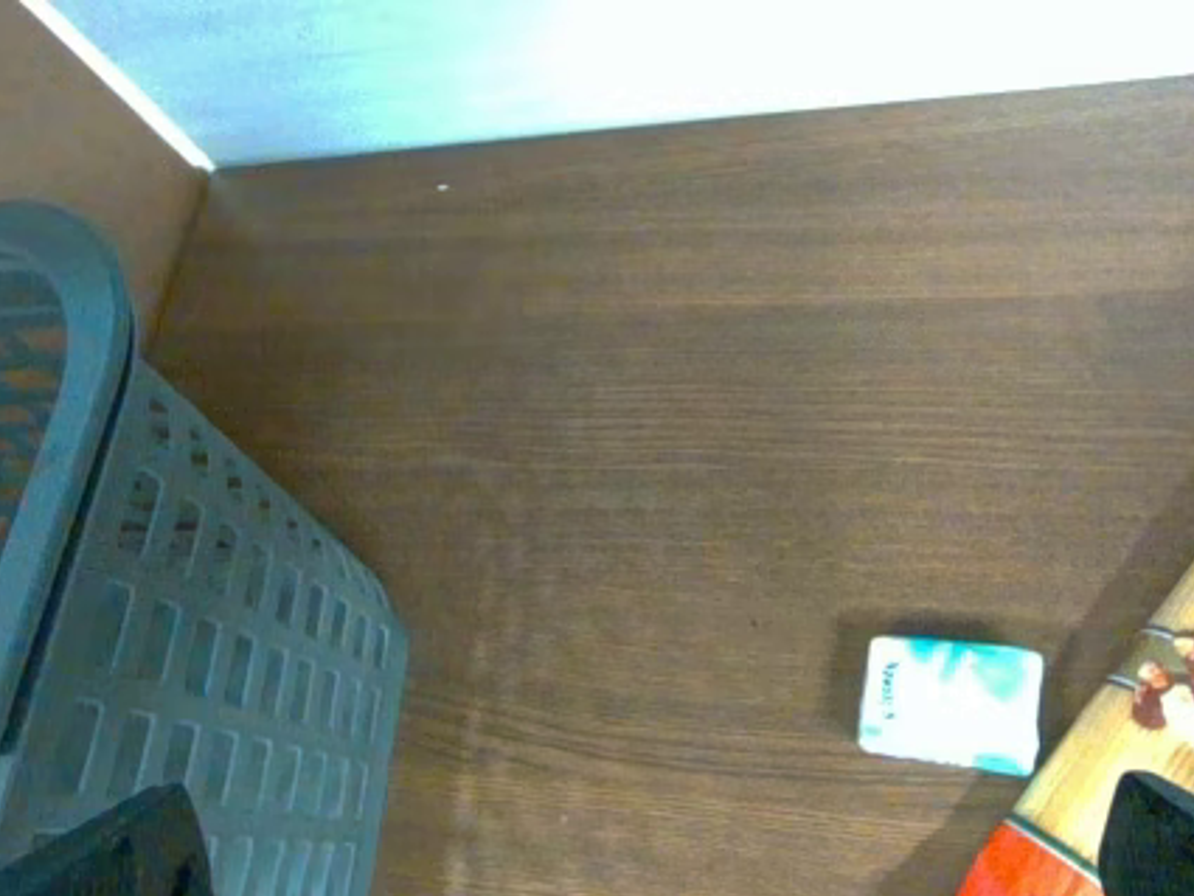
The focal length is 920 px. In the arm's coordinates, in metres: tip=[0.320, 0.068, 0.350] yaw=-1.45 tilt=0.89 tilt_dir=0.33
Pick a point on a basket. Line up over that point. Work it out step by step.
Basket: pixel (74, 622)
Going straight down, the gripper lands at: (846, 889)
Offset right in the image ≈ -0.186 m
Offset up in the image ≈ 0.060 m
Image right, in the arm's axes = (cos(yaw), sin(yaw)) = (cos(-1.45), sin(-1.45)) = (0.121, -0.993)
Image up, in the arm's axes = (-sin(yaw), cos(yaw)) = (0.993, 0.121)
Move = offset right * image right + offset up * image up = -0.186 * (0.121, -0.993) + 0.060 * (0.993, 0.121) = (0.037, 0.192) m
Goal = tip + move = (0.320, 0.068) + (0.037, 0.192) = (0.357, 0.260) m
Length of the move = sqrt(0.037^2 + 0.192^2) = 0.196 m
Lined up before the move (within 0.02 m)? 0.196 >= 0.02, so no
